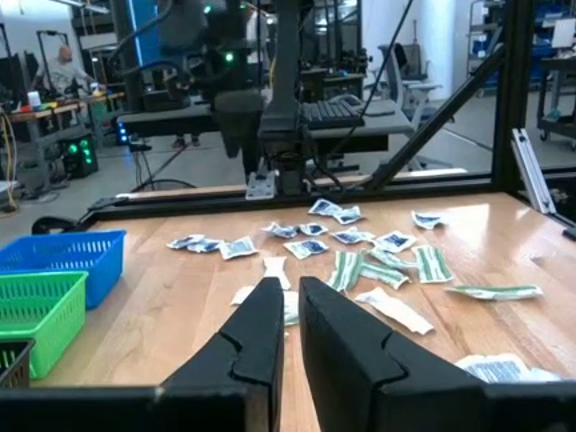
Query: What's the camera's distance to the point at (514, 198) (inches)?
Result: 29.0 inches
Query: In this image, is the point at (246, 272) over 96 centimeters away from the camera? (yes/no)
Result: No
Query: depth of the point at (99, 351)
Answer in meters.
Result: 0.395 meters
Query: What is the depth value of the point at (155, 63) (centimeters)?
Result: 113.1 centimeters
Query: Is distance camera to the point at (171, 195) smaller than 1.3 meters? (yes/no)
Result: Yes
